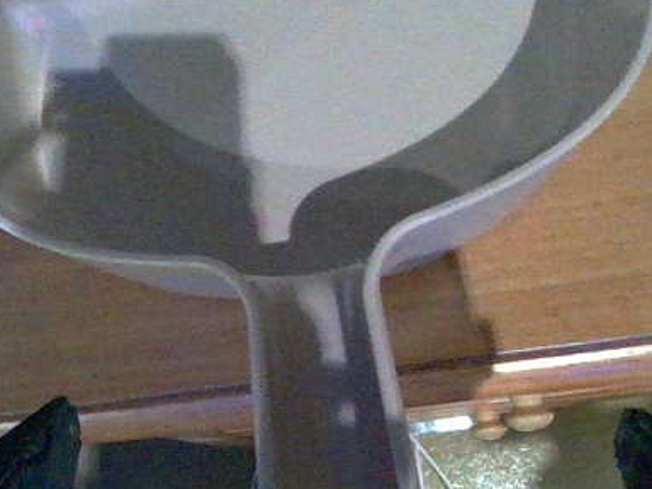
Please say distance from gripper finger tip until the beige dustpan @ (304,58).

~17.9 cm

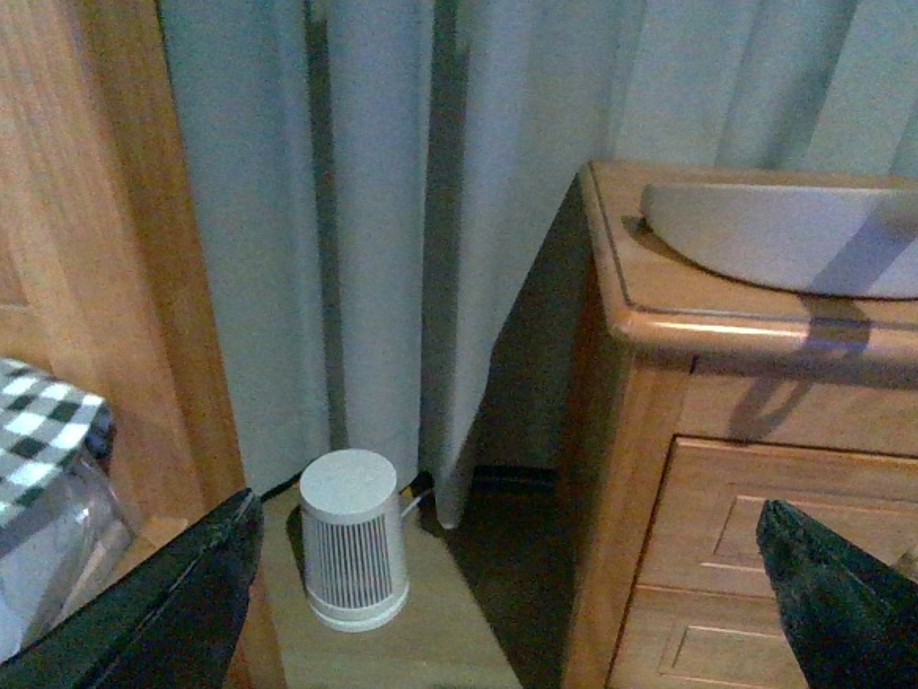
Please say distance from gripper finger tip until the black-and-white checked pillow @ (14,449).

~26.2 cm

